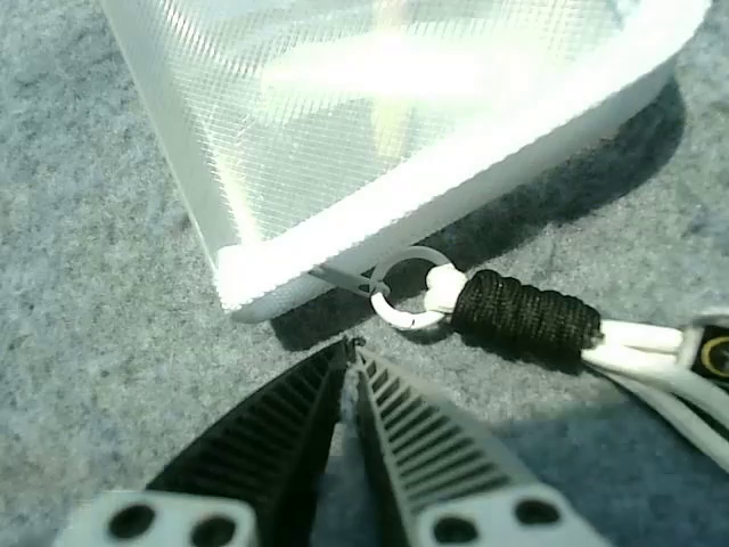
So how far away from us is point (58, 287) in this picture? About 163 millimeters from the camera.
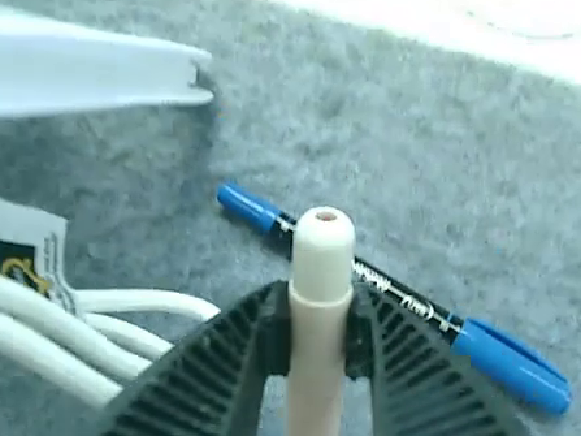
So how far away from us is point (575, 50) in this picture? About 231 millimeters from the camera.
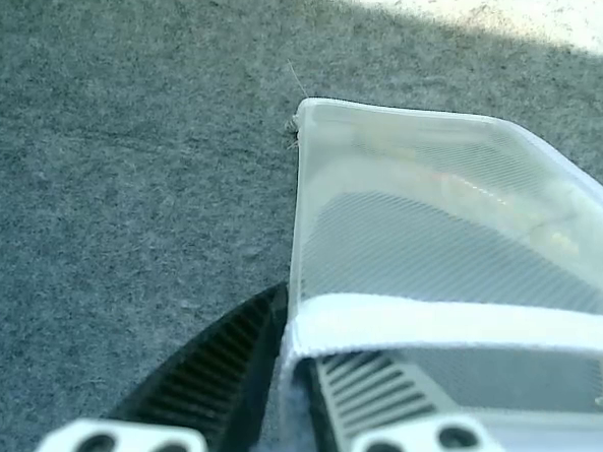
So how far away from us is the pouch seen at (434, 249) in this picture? About 228 millimeters from the camera.
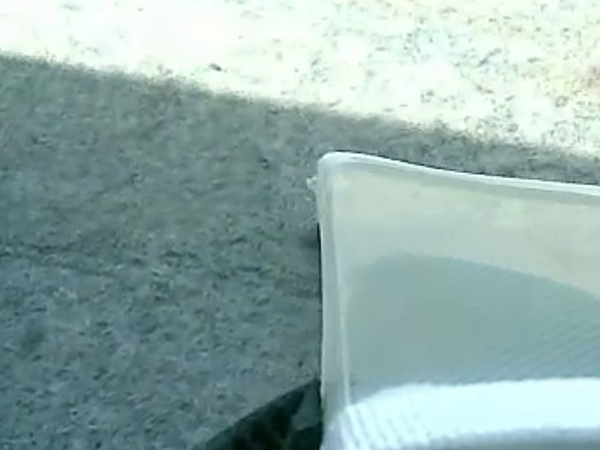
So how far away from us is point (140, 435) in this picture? About 279 millimeters from the camera.
